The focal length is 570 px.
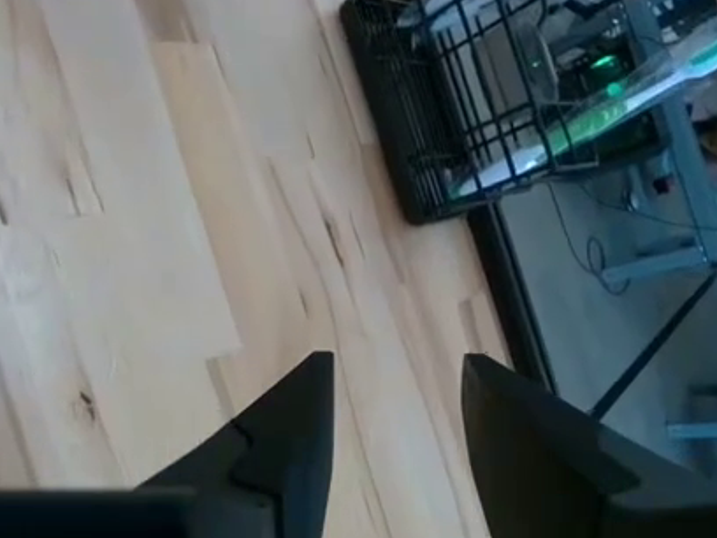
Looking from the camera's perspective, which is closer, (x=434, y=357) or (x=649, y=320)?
(x=434, y=357)

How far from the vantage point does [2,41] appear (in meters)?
0.21

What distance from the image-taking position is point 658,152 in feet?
8.39

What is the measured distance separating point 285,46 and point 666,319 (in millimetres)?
3597

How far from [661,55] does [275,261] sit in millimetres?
251

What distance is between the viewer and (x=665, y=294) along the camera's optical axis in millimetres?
3471

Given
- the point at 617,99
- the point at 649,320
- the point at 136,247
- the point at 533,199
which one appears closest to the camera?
the point at 136,247

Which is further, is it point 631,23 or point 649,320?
point 649,320

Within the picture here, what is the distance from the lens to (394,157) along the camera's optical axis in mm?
370

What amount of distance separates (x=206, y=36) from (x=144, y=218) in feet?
0.36

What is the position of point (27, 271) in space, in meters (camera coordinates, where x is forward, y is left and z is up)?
(0.201, 0.119, -0.001)

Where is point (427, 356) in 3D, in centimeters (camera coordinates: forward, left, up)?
(35.7, -4.3, -5.4)

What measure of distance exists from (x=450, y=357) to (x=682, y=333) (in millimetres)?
3701

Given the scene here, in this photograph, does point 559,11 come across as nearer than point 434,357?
No

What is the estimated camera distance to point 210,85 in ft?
0.93

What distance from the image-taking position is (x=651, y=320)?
3206 mm

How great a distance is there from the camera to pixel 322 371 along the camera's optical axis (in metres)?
0.10

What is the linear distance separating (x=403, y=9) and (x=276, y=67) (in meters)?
0.12

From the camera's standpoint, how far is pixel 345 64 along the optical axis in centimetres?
36.8

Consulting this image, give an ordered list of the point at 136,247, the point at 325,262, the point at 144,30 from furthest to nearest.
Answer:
the point at 325,262 > the point at 144,30 > the point at 136,247

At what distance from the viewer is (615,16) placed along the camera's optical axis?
2820mm

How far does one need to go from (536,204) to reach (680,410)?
1.60 m

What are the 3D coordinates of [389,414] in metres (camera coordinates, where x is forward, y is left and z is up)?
(0.320, -0.017, -0.081)
